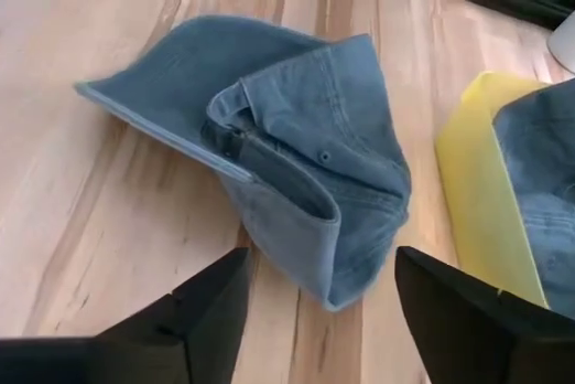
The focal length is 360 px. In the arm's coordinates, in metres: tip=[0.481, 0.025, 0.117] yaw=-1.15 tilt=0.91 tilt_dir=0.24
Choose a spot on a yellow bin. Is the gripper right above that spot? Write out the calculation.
Yellow bin: pixel (495, 257)
Where the gripper would land: (268, 331)
Offset right in the picture ≈ 0.140 m
Offset up in the picture ≈ 0.044 m
Picture right, in the arm's axes = (cos(yaw), sin(yaw)) = (cos(-1.15), sin(-1.15)) = (0.408, -0.913)
Picture up, in the arm's axes = (-sin(yaw), cos(yaw)) = (0.913, 0.408)
Move = offset right · picture right + offset up · picture up = 0.140 · (0.408, -0.913) + 0.044 · (0.913, 0.408) = (0.097, -0.110) m
New position = tip + move = (0.481, 0.025) + (0.097, -0.110) = (0.578, -0.085) m
Distance to move = √(0.097² + (-0.110)²) = 0.147 m
Lined up (within 0.02 m)? 0.147 ≥ 0.02, so no
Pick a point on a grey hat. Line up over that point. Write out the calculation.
Grey hat: pixel (260, 97)
Where the gripper would land: (268, 331)
Offset right in the picture ≈ -0.017 m
Offset up in the picture ≈ 0.153 m
Picture right, in the arm's axes = (cos(yaw), sin(yaw)) = (cos(-1.15), sin(-1.15)) = (0.408, -0.913)
Picture up, in the arm's axes = (-sin(yaw), cos(yaw)) = (0.913, 0.408)
Move = offset right · picture right + offset up · picture up = -0.017 · (0.408, -0.913) + 0.153 · (0.913, 0.408) = (0.133, 0.078) m
New position = tip + move = (0.481, 0.025) + (0.133, 0.078) = (0.614, 0.103) m
Distance to move = √(0.133² + 0.078²) = 0.154 m
Lined up already (within 0.02 m)? 0.154 ≥ 0.02, so no
